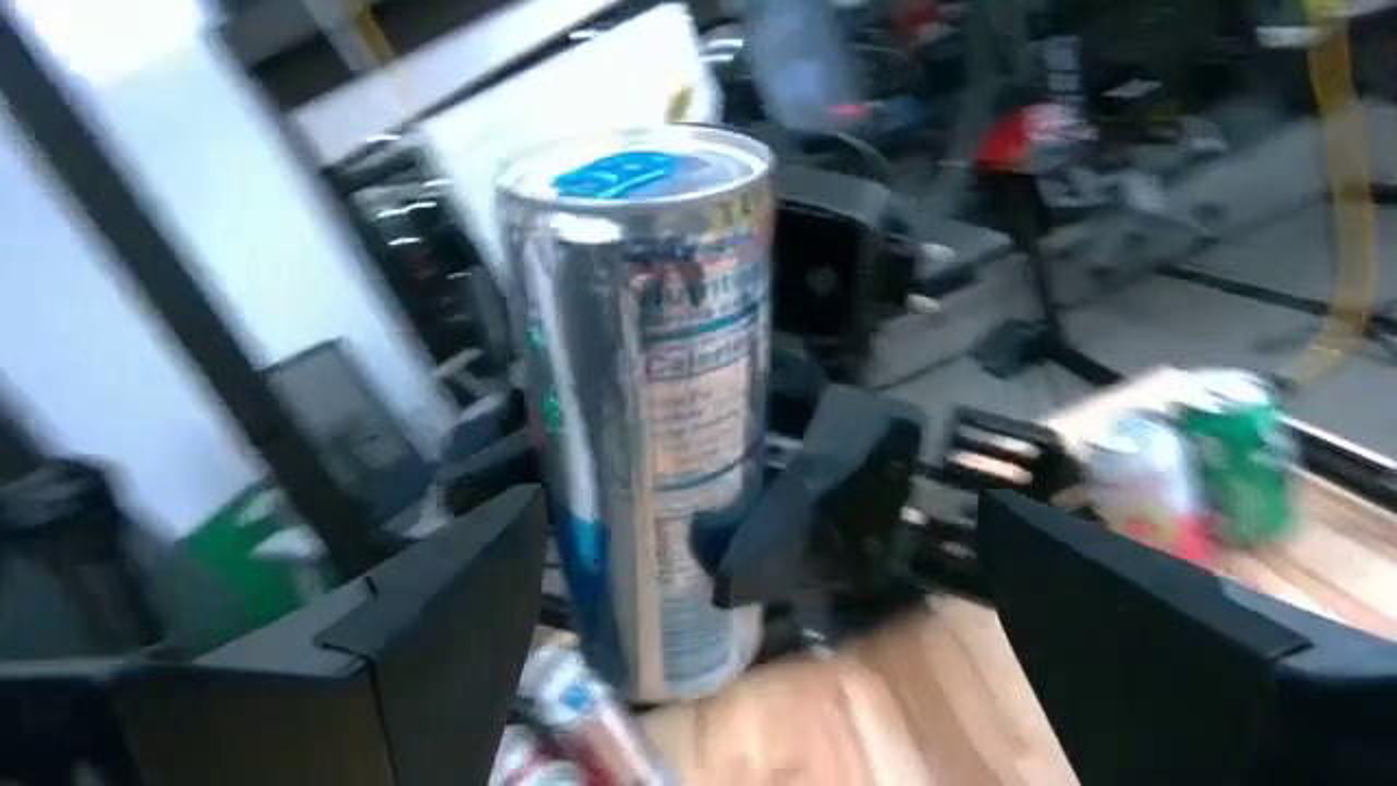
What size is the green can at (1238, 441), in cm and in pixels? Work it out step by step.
Actual size ≈ 12.9 cm
Endpoints: (1215, 370), (1272, 540)
Size in the image = √((1272 − 1215)² + (540 − 370)²) = 179 px
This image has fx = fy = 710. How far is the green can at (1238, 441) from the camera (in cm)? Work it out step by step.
Distance = focal length × actual size ÷ size in the image = 710 × 12.9 ÷ 179 = 51.2 cm
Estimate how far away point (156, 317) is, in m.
0.474
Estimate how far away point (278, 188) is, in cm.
318.5
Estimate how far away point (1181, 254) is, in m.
2.991
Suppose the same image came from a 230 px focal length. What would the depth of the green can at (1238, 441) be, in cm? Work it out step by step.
Distance = focal length × actual size ÷ size in the image = 230 × 12.9 ÷ 179 = 16.6 cm
